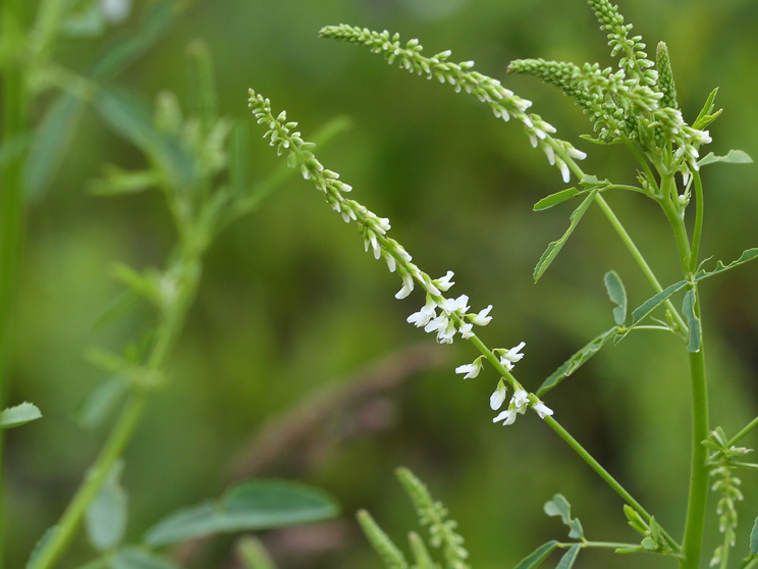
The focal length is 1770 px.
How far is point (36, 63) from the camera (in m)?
0.220
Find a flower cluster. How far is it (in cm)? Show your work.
Location: (401, 264)
Opposite edges: (250, 94), (539, 415)
Size in pixels = sqrt((539 - 250)^2 + (415 - 94)^2) = 432 px
True size ≈ 6.3 cm
Distance from the camera = focal length * true size / size in pixels = 1770 * 6.3 / 432 = 25.8 cm
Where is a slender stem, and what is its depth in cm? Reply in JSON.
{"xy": [694, 508], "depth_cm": 25.4}
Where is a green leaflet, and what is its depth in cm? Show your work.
Location: (246, 512)
Opposite edges: (147, 531), (335, 500)
Size in pixels = sqrt((335 - 147)^2 + (531 - 500)^2) = 191 px
True size ≈ 2.7 cm
Distance from the camera = focal length * true size / size in pixels = 1770 * 2.7 / 191 = 25.0 cm
